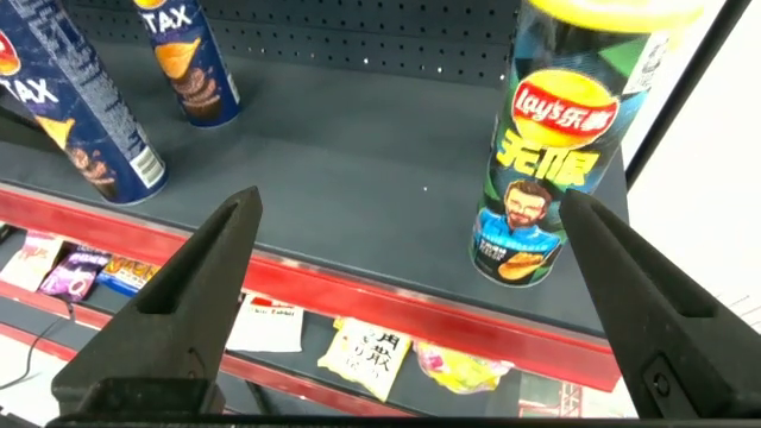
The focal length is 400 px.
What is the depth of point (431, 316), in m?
0.304
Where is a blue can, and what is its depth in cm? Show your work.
Pixel: (186, 49)
Opposite edges: (162, 69), (216, 45)
Size in the image = sqrt((216 - 162)**2 + (69 - 45)**2) = 59 px
True size ~ 5.9 cm
Depth = focal length * true size / size in the image = 400 * 5.9 / 59 = 40.0 cm
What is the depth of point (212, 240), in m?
0.101
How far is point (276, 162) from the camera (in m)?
0.417
